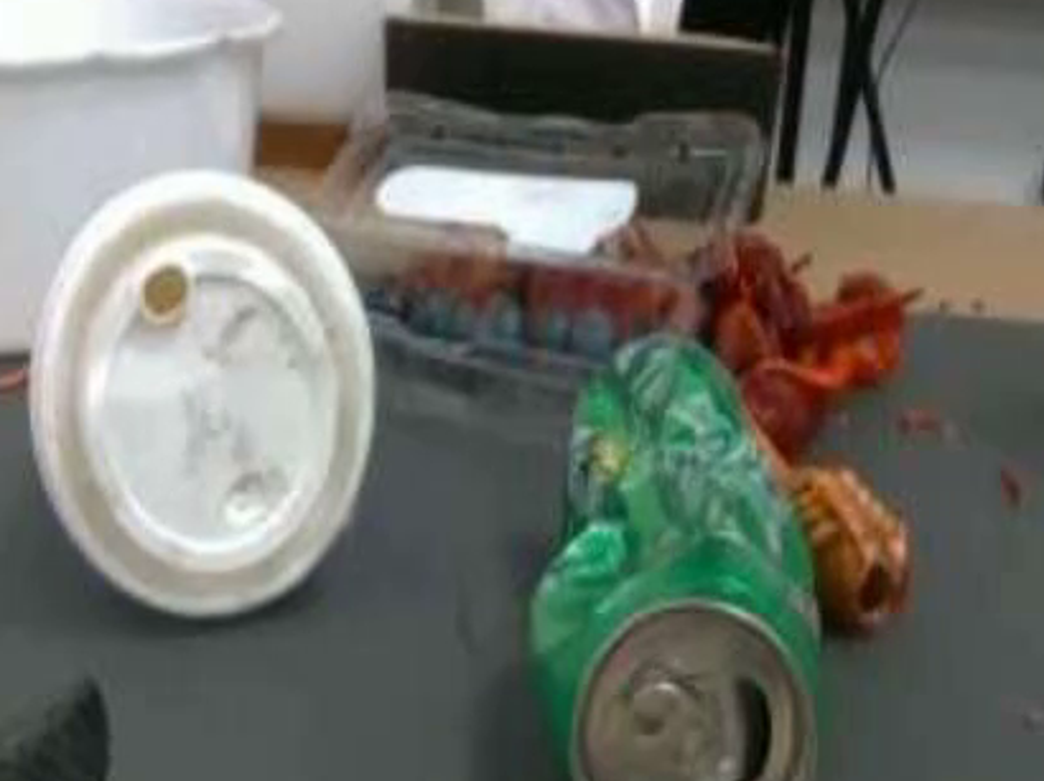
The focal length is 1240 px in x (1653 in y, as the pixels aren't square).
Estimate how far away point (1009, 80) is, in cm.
272.5
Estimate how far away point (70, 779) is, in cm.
10.8
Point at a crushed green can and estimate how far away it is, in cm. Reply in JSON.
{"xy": [678, 644], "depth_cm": 26.2}
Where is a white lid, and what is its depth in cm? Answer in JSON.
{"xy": [199, 390], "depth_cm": 32.6}
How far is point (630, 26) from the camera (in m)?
0.75
